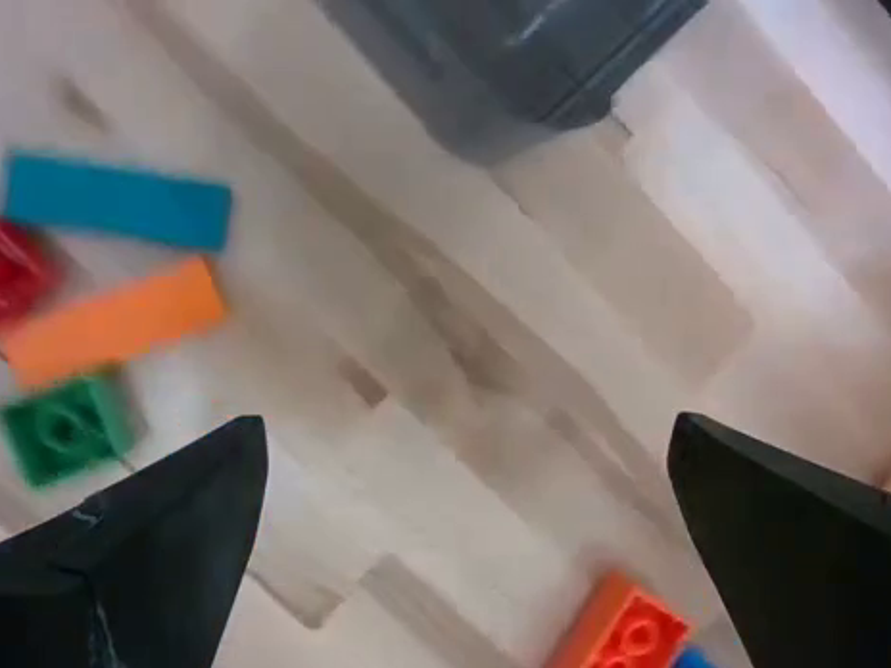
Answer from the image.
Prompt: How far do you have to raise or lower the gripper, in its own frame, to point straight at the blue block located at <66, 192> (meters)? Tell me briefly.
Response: A correction of 0.031 metres up.

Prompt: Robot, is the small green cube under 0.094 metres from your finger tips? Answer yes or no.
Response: no

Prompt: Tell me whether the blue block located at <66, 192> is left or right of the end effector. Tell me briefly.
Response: Looks like left.

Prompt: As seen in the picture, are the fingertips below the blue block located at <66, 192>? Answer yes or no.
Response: Yes.

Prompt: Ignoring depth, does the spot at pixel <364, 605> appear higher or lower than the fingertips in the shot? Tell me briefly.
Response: The spot at pixel <364, 605> is lower in the shot.

